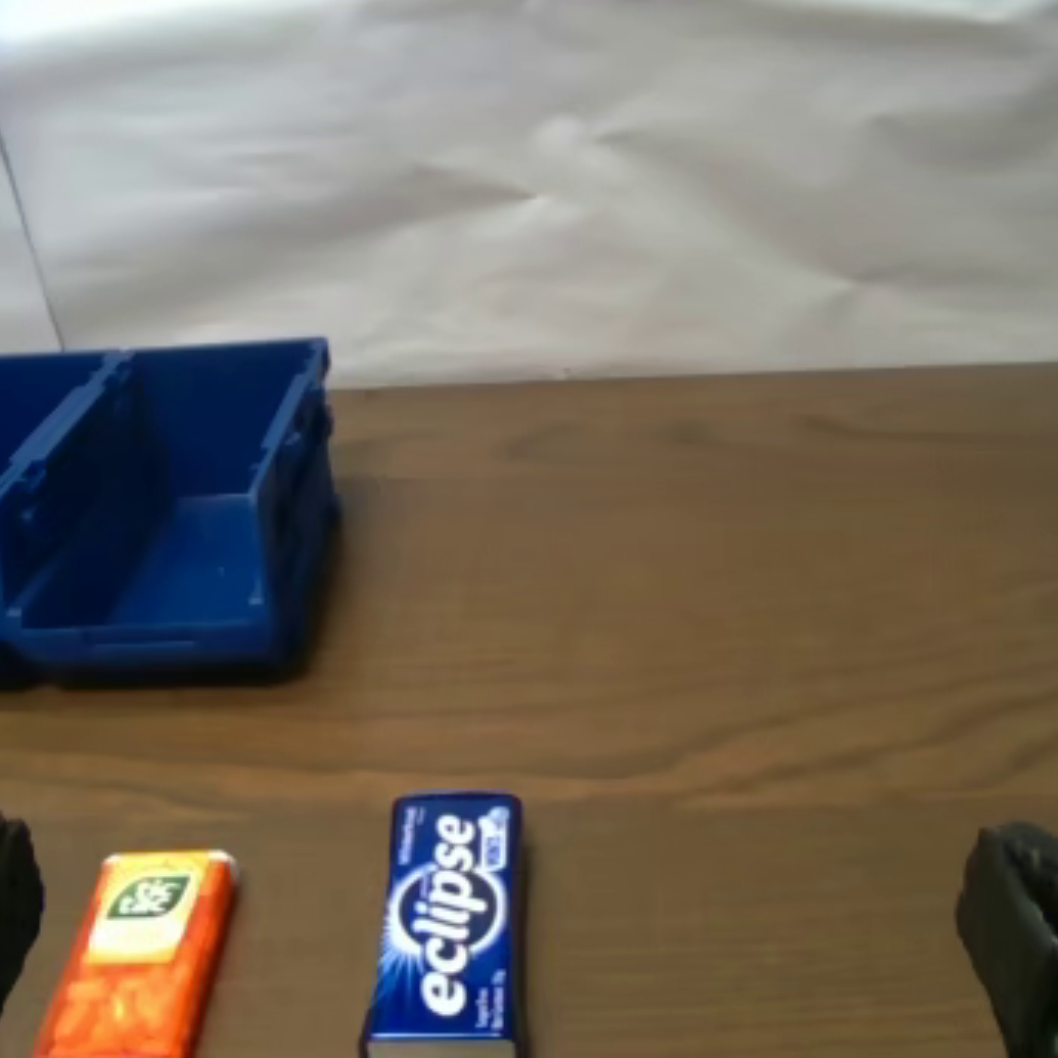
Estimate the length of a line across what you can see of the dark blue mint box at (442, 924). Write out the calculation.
Real size ≈ 3.5 cm
Edge pixels: (384, 924), (519, 924)
Size in pixels = 519 - 384 = 135 px
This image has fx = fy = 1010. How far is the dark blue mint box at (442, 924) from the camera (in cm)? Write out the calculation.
Depth = focal length · real size / size in pixels = 1010 · 3.5 / 135 = 26.2 cm
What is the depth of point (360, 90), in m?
0.523
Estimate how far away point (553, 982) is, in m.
0.271
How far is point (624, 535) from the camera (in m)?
0.464
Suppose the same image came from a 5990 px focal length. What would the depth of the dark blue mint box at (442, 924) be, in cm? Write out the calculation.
Depth = focal length · real size / size in pixels = 5990 · 3.5 / 135 = 155.3 cm
